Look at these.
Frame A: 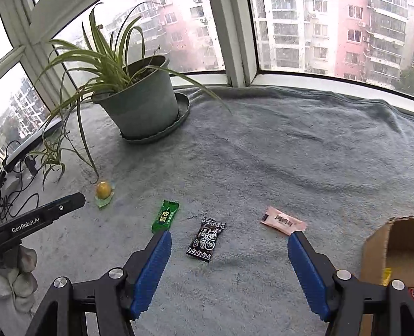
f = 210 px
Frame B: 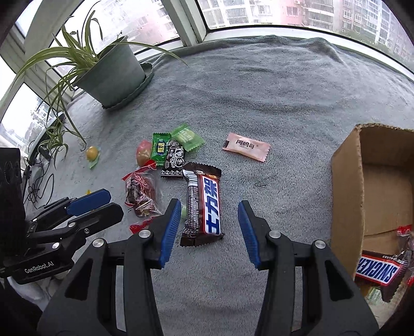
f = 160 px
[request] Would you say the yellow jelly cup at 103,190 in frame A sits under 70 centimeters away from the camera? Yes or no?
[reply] Yes.
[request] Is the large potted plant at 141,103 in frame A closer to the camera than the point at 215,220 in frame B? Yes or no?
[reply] No.
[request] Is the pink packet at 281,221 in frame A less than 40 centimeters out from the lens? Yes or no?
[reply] Yes.
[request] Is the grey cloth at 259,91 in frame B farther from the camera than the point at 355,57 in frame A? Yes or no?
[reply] No.
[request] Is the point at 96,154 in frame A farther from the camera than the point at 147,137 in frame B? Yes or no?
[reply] Yes.
